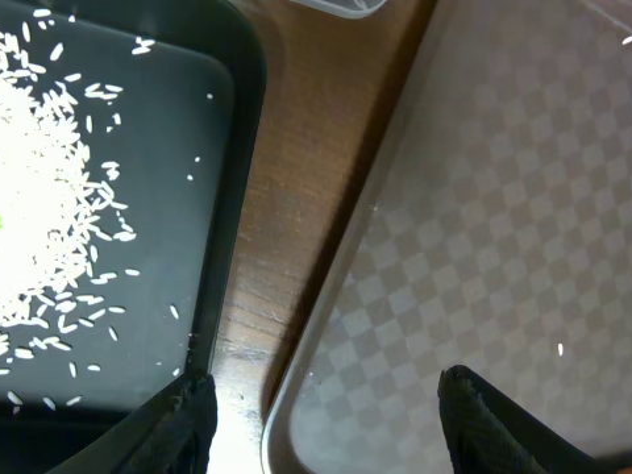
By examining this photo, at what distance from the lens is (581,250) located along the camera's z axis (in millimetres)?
227

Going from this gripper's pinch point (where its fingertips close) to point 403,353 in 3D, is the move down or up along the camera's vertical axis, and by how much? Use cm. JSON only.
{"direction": "down", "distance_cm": 2.5}

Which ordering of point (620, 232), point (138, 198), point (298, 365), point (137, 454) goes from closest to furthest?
point (137, 454) → point (138, 198) → point (298, 365) → point (620, 232)

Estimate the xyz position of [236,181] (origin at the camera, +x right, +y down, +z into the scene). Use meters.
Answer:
(-0.034, -0.024, 0.186)

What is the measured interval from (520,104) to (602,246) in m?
0.092

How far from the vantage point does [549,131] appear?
21.3cm

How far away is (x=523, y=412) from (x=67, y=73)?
0.188 metres

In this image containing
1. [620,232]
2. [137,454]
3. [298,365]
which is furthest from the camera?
[620,232]

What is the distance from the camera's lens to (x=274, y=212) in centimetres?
19.3

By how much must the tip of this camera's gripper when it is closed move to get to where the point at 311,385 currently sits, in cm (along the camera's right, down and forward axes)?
(-0.3, 3.8, 11.1)

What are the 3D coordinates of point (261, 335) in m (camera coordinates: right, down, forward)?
(-0.025, 0.046, 0.200)

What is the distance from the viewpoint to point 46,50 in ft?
0.540

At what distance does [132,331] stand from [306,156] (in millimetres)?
108

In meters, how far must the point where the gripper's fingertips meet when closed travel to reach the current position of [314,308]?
0.106

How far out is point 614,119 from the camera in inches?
8.64

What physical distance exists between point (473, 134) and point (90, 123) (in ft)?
0.556

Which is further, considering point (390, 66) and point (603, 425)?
point (603, 425)

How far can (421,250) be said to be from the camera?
20.8 cm

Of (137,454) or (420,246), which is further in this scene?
(420,246)

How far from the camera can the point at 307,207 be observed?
195 millimetres

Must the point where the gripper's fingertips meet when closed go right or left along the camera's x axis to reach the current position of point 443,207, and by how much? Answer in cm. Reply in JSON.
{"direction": "right", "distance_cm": 6.1}

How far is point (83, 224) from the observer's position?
17.6 cm

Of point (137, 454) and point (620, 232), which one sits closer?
point (137, 454)

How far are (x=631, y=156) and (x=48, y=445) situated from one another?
317mm

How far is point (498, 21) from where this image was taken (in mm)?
200

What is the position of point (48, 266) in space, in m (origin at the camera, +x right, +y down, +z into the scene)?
(-0.109, 0.012, 0.176)

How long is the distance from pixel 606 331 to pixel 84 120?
0.930 ft
